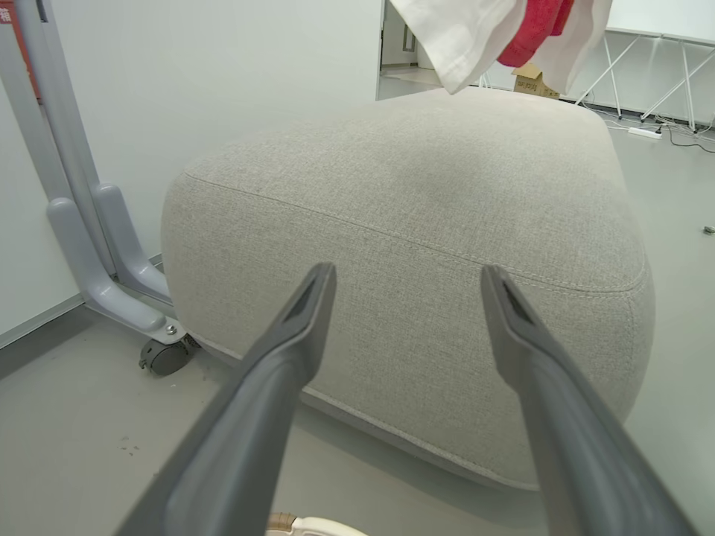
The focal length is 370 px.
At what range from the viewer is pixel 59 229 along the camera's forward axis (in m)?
0.561

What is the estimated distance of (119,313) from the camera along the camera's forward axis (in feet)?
1.956

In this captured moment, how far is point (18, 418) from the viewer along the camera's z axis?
51.8 centimetres

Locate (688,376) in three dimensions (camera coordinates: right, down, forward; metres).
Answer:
(0.607, 0.202, 0.596)

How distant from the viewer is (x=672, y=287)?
32.81 inches

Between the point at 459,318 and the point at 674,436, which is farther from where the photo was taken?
the point at 674,436

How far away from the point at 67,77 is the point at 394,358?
0.583 m

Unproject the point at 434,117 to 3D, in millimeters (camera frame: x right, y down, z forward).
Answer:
(121, -236, 554)

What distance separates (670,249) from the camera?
997 millimetres

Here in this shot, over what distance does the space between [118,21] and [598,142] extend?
0.784 metres

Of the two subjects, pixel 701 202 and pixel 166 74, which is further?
pixel 701 202

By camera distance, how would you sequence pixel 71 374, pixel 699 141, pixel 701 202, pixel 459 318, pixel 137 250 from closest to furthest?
pixel 459 318 < pixel 71 374 < pixel 137 250 < pixel 701 202 < pixel 699 141

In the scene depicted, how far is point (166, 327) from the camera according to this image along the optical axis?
0.585 metres

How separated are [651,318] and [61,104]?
0.754 metres

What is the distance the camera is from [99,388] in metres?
0.564

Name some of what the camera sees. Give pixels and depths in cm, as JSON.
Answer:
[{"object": "wall", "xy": [217, 74], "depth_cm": 72.0}, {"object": "caster", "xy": [166, 357], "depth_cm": 57.6}]

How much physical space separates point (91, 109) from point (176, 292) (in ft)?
1.054

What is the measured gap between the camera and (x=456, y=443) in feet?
1.158
